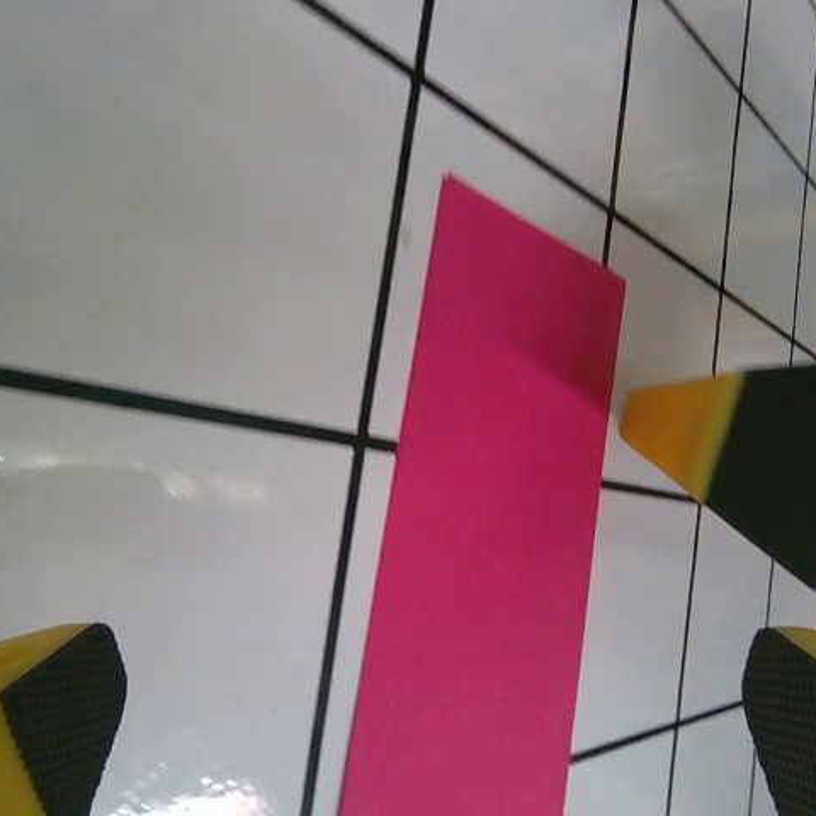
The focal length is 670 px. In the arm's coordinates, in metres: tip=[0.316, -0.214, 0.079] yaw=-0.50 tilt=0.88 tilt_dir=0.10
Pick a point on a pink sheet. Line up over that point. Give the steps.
Pink sheet: pixel (463, 726)
Going straight down, the gripper lands at: (199, 570)
Gap right in the picture: about 0.083 m
Gap up in the picture: about -0.061 m
Picture right, in the arm's axes = (cos(yaw), sin(yaw)) = (cos(-0.50), sin(-0.50)) = (0.878, -0.479)
Picture up, in the arm's axes = (-sin(yaw), cos(yaw)) = (0.479, 0.878)
Move = gap right * picture right + gap up * picture up = 0.083 * (0.878, -0.479) + (-0.061) * (0.479, 0.878) = (0.044, -0.093) m
New position = tip + move = (0.316, -0.214) + (0.044, -0.093) = (0.360, -0.307) m
Distance to move = sqrt(0.044^2 + (-0.093)^2) = 0.103 m
Already lined up (within 0.02 m)? 0.103 >= 0.02, so no
